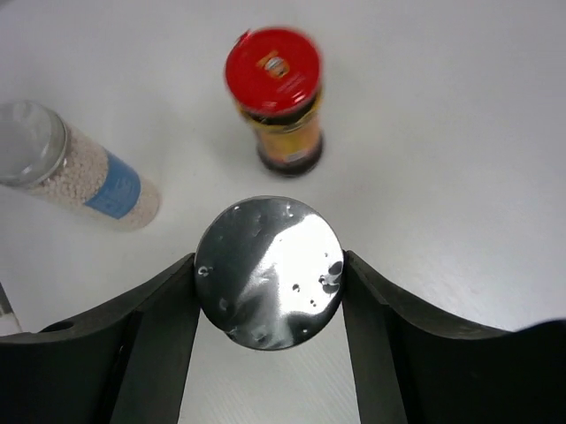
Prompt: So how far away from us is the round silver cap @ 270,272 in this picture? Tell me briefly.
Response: Somewhere near 12.1 cm.

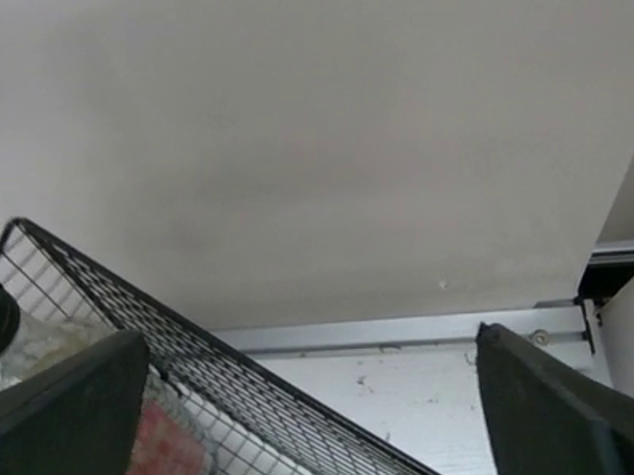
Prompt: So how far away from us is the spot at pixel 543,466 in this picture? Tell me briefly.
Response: Somewhere near 10.3 cm.

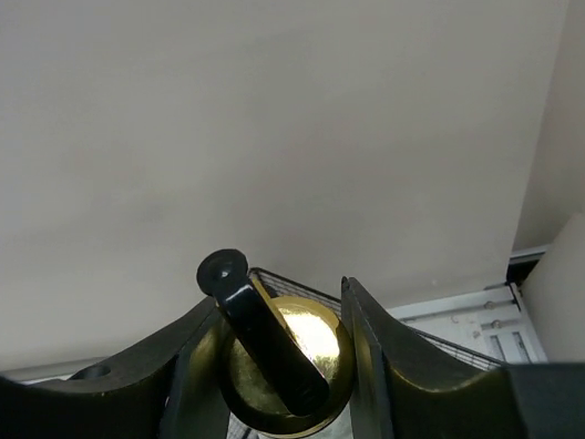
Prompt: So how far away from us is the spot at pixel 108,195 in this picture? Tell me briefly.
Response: Somewhere near 45.1 cm.

